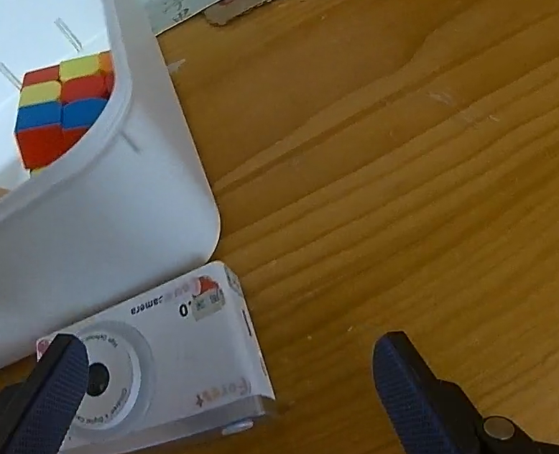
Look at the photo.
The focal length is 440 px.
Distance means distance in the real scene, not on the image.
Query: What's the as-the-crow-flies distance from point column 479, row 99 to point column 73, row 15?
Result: 27.7 centimeters
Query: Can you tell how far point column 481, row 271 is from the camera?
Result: 14.3 centimeters
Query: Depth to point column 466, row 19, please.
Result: 19.8 centimeters
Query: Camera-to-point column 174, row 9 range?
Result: 28.1 centimeters
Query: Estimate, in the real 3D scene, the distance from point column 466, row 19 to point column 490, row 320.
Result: 15.4 centimeters
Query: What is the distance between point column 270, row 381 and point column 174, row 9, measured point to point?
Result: 25.8 centimeters
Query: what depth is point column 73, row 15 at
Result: 27.5 centimeters
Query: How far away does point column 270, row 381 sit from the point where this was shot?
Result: 14.1 centimeters
